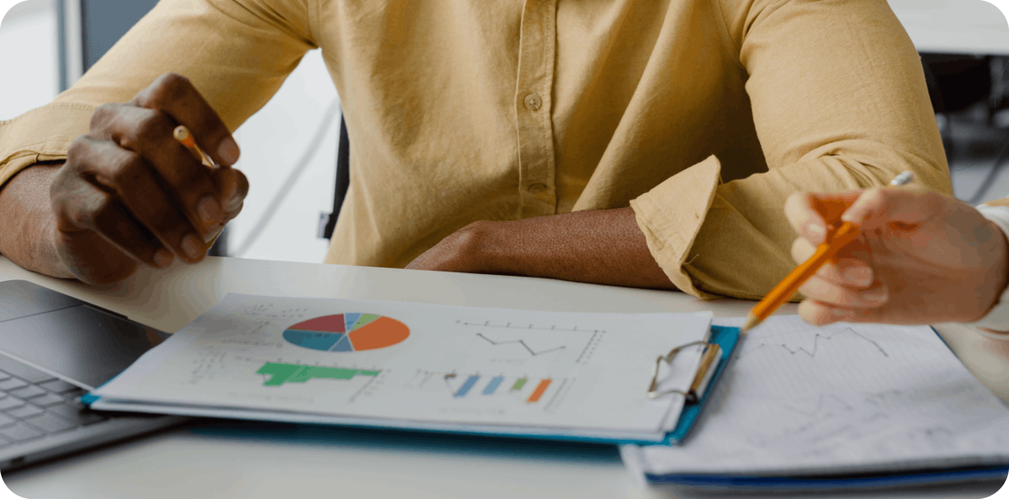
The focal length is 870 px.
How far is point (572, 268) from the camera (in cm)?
63.8
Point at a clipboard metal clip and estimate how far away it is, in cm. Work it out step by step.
Pixel: (698, 377)
Edges: (648, 393), (720, 352)
Size in the image = √((720 - 648)² + (393 - 352)²) = 83 px
Physical size ≈ 4.0 cm
Distance from the camera = focal length × physical size / size in the image = 870 × 4.0 / 83 = 41.9 cm
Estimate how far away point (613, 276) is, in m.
0.624
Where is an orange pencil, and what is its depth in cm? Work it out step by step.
Pixel: (809, 266)
Edges: (743, 329), (912, 173)
Size in the image = √((912 - 743)² + (329 - 173)²) = 230 px
Physical size ≈ 10.3 cm
Distance from the camera = focal length × physical size / size in the image = 870 × 10.3 / 230 = 39.0 cm
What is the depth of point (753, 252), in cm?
57.5
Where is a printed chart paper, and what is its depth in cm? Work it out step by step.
Pixel: (417, 365)
Edges: (104, 385), (694, 370)
Size in the image = √((694 - 104)² + (385 - 370)²) = 590 px
Physical size ≈ 29.2 cm
Distance from the camera = focal length × physical size / size in the image = 870 × 29.2 / 590 = 43.1 cm
